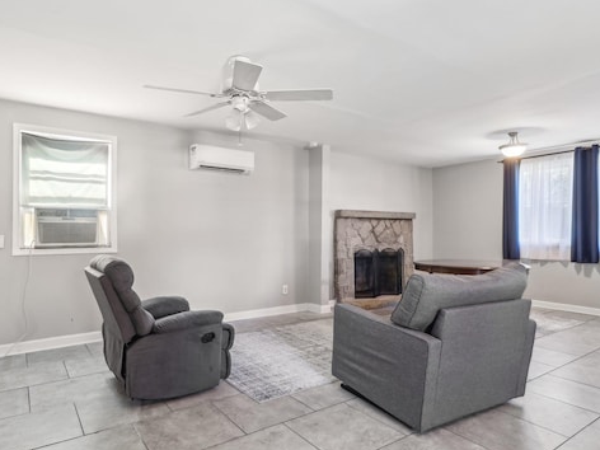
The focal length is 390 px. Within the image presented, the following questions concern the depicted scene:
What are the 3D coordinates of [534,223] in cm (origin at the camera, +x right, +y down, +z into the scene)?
(359, -2, 614)

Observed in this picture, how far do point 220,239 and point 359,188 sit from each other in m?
2.65

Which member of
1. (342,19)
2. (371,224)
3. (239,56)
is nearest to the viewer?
(342,19)

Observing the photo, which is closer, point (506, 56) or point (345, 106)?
point (506, 56)

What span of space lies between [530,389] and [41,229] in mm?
4617

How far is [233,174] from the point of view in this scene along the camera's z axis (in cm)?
507

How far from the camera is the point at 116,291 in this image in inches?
94.6

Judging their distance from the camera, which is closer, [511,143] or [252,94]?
[252,94]

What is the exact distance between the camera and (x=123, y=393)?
2.72m

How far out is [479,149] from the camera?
6.01m

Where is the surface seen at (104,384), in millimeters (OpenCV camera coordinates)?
(-1524, 1244, 2880)

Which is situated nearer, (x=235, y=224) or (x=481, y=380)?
(x=481, y=380)

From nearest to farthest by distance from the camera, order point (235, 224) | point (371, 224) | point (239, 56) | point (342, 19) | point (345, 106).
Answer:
point (342, 19), point (239, 56), point (345, 106), point (235, 224), point (371, 224)

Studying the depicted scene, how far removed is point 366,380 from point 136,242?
9.87 ft

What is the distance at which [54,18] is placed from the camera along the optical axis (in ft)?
7.43

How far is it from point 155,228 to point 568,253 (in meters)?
5.76

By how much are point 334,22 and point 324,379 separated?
8.42ft

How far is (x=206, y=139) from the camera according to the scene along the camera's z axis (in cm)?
483

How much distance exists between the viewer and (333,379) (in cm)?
308

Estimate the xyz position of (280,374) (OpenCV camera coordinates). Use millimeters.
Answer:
(-171, 1250, 3172)

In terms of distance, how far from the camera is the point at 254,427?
230 cm

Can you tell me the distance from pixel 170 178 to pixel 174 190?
14 cm

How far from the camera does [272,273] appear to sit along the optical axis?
5.47 m
